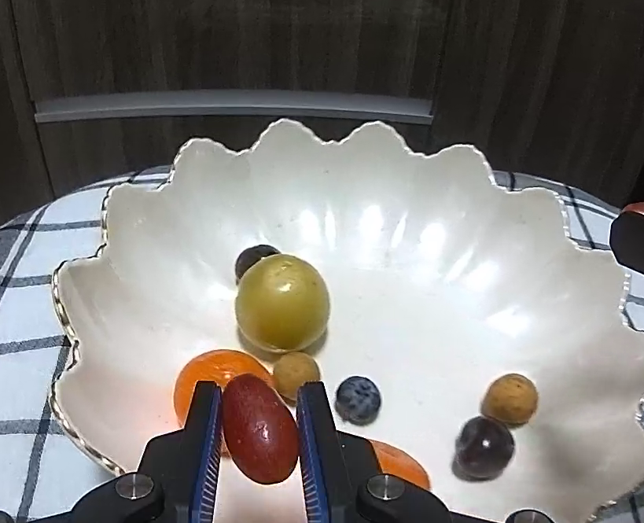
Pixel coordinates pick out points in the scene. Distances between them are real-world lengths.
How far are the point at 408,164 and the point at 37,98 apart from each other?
1.862ft

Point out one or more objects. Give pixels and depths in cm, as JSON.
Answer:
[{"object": "red oval fruit", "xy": [259, 431], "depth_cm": 10.6}, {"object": "white scalloped bowl", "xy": [421, 163], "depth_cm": 31.1}, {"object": "blueberry", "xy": [358, 397], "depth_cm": 21.3}, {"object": "yellow-green round fruit", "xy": [283, 303], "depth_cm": 22.1}]

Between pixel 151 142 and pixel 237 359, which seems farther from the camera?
pixel 151 142

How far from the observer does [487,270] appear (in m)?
0.291

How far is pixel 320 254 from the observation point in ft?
0.994

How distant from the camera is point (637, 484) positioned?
0.458 feet

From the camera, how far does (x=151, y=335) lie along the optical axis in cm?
22.2

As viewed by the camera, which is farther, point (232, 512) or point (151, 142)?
point (151, 142)

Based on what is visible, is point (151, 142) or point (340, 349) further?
point (151, 142)

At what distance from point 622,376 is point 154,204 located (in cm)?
25.7

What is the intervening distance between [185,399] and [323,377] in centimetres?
7.7

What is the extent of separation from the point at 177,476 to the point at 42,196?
0.768 m

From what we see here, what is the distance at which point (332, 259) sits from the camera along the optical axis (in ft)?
0.993

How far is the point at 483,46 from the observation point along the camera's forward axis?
59.9 cm

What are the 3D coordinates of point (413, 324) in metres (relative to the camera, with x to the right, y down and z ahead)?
(0.053, 0.036, 0.272)

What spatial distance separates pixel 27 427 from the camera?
194 millimetres

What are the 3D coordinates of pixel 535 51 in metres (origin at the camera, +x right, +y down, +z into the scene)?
(0.316, -0.300, 0.604)

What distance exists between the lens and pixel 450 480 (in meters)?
0.199
